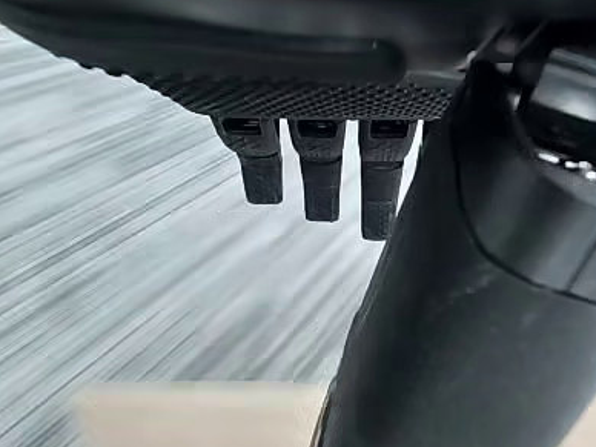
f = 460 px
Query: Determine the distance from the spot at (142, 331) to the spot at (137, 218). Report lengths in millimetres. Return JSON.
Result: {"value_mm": 174}
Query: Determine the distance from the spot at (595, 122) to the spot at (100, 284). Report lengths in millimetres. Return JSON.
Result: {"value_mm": 757}
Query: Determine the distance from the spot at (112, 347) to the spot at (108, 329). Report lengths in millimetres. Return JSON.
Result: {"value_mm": 28}
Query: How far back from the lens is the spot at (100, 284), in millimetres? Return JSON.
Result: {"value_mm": 734}
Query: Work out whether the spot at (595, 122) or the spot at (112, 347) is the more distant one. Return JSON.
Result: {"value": "spot at (112, 347)"}
